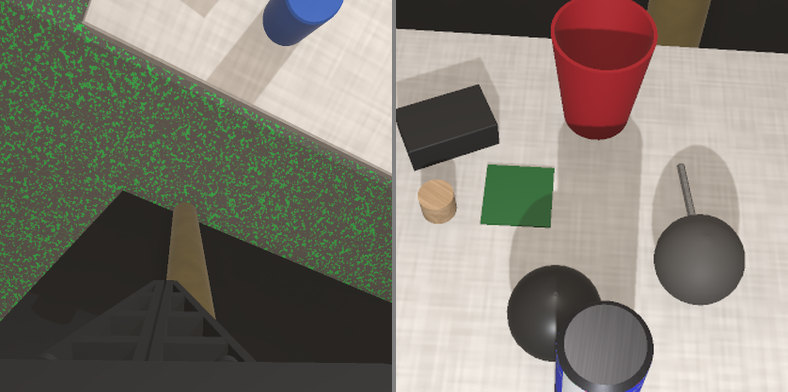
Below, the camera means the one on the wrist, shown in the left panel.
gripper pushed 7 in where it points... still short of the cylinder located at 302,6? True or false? False.
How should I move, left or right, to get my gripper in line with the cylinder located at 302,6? Right.
